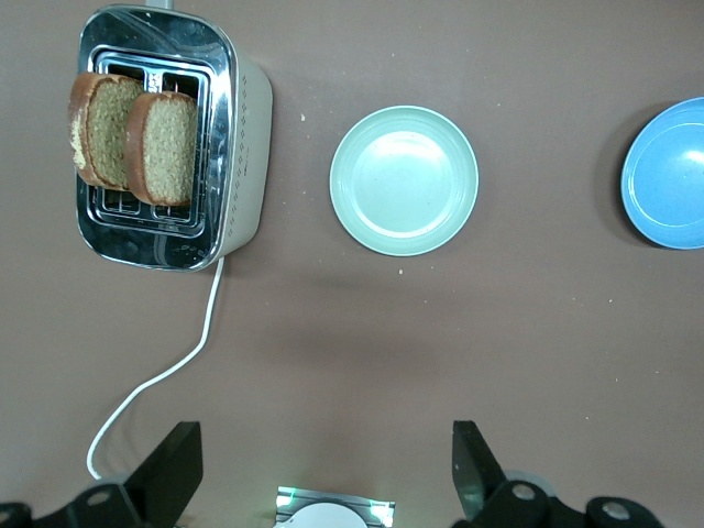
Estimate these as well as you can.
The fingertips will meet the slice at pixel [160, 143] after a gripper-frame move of 169 millimetres to the left, 157 millimetres up and 238 millimetres forward.
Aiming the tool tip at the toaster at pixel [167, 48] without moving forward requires 164 millimetres to the left and 245 millimetres up.
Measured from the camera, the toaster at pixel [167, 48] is 391 millimetres away.
